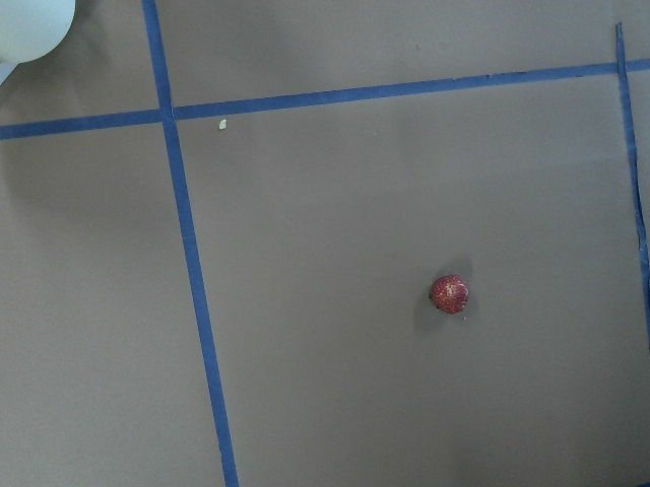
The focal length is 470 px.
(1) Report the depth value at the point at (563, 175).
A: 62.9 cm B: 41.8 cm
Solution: B
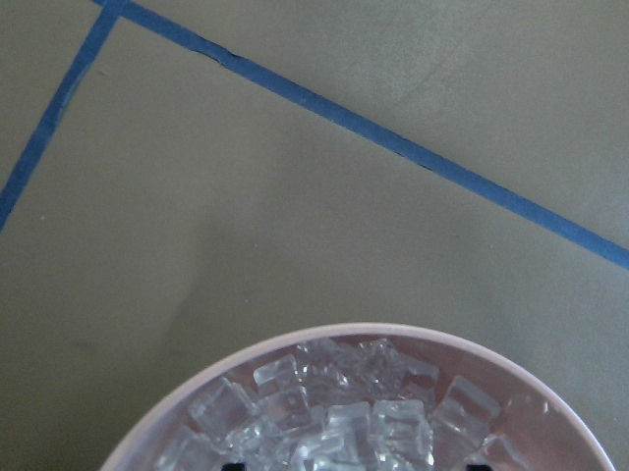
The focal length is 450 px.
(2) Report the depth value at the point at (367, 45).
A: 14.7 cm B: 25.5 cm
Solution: B
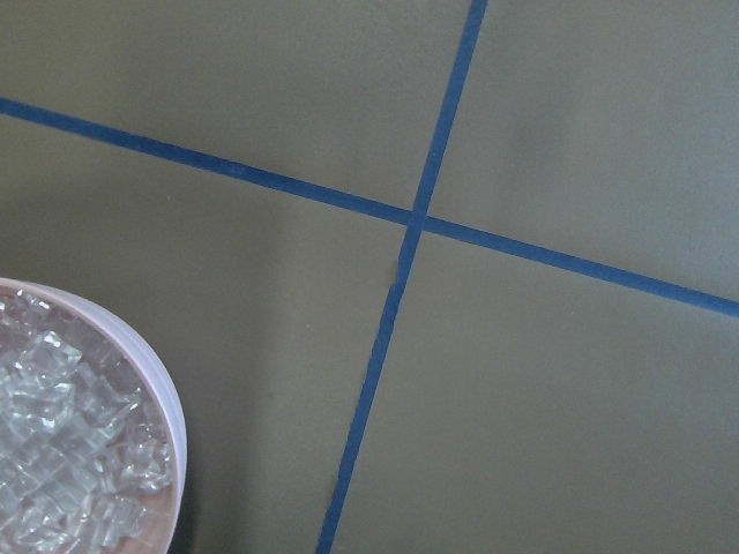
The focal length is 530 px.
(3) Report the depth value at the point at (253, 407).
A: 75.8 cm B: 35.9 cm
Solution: B
